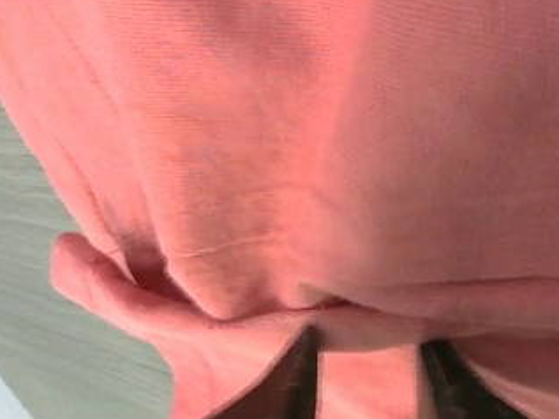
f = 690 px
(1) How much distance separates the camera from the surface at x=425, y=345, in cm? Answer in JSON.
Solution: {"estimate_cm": 13.0}
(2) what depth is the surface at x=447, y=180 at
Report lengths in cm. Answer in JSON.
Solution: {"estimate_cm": 11.0}
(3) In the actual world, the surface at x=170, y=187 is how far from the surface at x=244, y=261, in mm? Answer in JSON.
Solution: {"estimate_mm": 22}
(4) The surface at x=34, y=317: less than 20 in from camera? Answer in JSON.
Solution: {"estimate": true}
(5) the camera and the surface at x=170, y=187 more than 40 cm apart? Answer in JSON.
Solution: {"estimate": false}
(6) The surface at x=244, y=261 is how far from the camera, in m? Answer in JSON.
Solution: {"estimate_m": 0.154}
